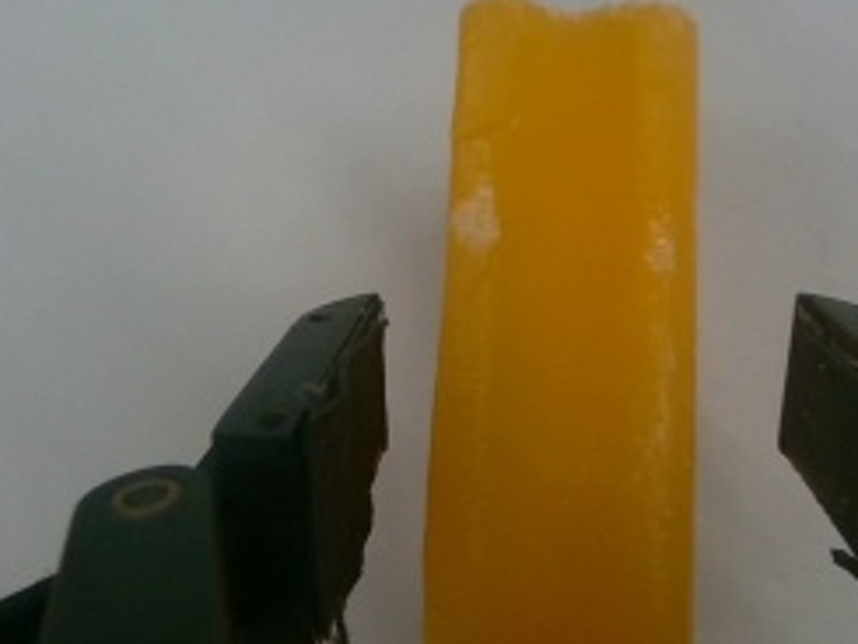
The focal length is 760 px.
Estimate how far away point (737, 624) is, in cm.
14.0
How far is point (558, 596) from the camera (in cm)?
7.9
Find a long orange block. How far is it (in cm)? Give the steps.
Location: (565, 397)
Edge pixels: (442, 360), (691, 362)
Apparent span = √((691 - 442)² + (362 - 360)²) = 249 px
Real span ≈ 2.7 cm
Distance = focal length × real span / apparent span = 760 × 2.7 / 249 = 8.2 cm
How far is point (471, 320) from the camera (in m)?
0.084
